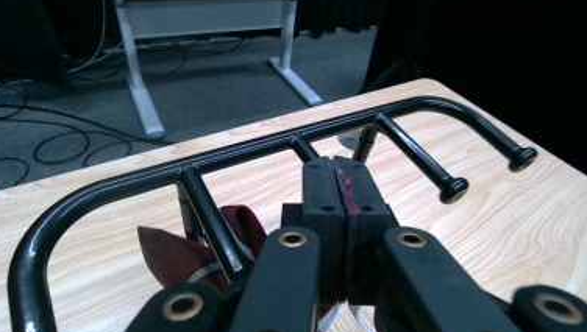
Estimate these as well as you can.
(1) Guess how far the point at (24, 195) is from the lens.
Solution: 0.33 m, roughly.
(2) Estimate how far from the lens the point at (14, 111) is.
Solution: The camera is 1.38 m from the point at (14, 111).
(3) depth from camera for the point at (145, 123)
Solution: It's 1.35 m away.
(4) Can you see whether the point at (96, 200) or the point at (220, 137) is farther from the camera?
Solution: My answer is the point at (220, 137).
(5) From the camera's point of view, which is nearer: the point at (160, 127) or the point at (203, 84)?
Solution: The point at (160, 127), by the look of it.
(6) How far off is the point at (203, 84) from the point at (24, 195)?
Solution: That's roughly 1.40 m.
(7) what's the real distance the point at (220, 137) to the point at (145, 123)
Solution: It comes to 1.07 m.
